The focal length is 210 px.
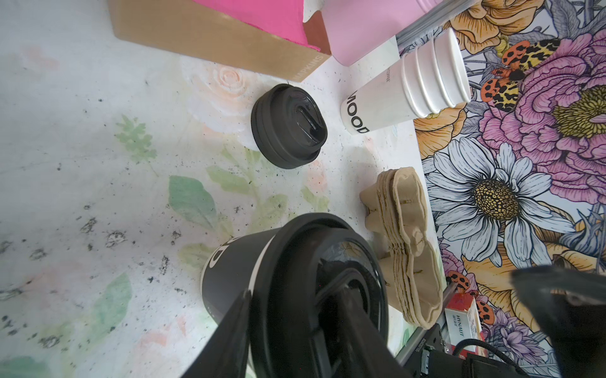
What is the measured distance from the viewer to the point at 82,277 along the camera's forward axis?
130mm

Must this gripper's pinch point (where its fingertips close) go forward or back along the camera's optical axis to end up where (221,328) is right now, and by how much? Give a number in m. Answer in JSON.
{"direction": "back", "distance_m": 0.024}

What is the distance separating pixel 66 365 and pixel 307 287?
152 mm

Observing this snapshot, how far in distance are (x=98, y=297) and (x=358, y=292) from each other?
15.8 centimetres

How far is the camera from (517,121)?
526mm

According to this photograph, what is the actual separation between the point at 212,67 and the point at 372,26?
0.26m

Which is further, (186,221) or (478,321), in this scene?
(478,321)

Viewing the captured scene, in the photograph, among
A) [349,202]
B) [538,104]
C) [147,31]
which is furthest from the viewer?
[538,104]

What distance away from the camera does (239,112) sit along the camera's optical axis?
22.7 cm

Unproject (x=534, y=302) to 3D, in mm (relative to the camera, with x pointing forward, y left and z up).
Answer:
(95, -107, -51)

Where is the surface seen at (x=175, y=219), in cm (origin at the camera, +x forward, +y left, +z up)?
(16.9, 9.6, -2.7)

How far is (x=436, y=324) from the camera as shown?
0.46m

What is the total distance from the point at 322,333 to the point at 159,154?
0.17 metres

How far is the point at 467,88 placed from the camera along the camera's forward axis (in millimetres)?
272

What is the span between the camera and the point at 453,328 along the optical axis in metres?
0.49

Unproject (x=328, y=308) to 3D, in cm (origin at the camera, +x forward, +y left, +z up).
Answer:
(8.6, -1.3, -4.8)

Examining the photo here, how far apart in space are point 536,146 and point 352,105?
51.0 centimetres

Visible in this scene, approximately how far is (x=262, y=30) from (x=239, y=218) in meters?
0.16

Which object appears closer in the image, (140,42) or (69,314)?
(69,314)

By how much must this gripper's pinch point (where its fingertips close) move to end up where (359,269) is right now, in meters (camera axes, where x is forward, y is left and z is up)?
(0.014, -0.033, 0.009)

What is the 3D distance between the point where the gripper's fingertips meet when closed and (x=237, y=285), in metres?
0.04

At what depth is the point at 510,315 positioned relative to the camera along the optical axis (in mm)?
540

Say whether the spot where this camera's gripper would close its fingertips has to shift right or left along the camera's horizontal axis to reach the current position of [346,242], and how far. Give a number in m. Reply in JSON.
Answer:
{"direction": "right", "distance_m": 0.025}

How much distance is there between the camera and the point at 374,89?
309mm

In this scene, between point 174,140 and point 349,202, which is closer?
point 174,140

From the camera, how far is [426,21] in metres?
0.65

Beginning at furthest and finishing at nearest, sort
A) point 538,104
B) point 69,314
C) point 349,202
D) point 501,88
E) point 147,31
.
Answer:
1. point 501,88
2. point 538,104
3. point 349,202
4. point 147,31
5. point 69,314
